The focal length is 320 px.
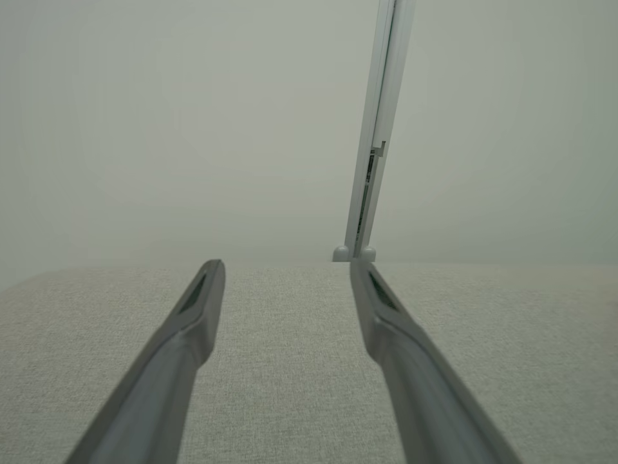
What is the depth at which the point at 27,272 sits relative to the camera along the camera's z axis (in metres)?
0.72

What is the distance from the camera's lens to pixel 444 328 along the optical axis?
328 millimetres

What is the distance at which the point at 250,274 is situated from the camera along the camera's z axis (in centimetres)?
41.3

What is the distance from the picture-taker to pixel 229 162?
0.70 m

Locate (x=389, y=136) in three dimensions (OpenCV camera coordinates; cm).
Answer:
(18.2, -21.8, 73.2)

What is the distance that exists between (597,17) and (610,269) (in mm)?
562

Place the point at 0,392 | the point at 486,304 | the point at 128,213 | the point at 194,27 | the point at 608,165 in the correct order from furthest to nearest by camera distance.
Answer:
the point at 608,165 → the point at 128,213 → the point at 194,27 → the point at 486,304 → the point at 0,392

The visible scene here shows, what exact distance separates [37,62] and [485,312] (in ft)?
2.84

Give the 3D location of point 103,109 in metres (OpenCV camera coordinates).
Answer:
(-0.421, -0.251, 0.623)

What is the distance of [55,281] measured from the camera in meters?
0.38

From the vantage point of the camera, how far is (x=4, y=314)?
0.31 meters

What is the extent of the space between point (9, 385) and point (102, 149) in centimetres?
56.1

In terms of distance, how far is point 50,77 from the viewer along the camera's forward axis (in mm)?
585

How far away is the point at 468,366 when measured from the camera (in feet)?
0.92

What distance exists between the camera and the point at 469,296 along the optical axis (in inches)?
15.78

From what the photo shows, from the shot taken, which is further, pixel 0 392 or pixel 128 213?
pixel 128 213

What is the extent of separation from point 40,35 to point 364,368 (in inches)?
31.29

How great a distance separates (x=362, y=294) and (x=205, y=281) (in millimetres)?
46

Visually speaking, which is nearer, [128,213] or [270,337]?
[270,337]

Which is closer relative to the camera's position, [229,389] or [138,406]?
[138,406]

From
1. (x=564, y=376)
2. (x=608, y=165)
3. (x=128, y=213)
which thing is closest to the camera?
(x=564, y=376)

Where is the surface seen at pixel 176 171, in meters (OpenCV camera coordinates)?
(-0.298, -0.135, 0.692)

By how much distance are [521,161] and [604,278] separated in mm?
388
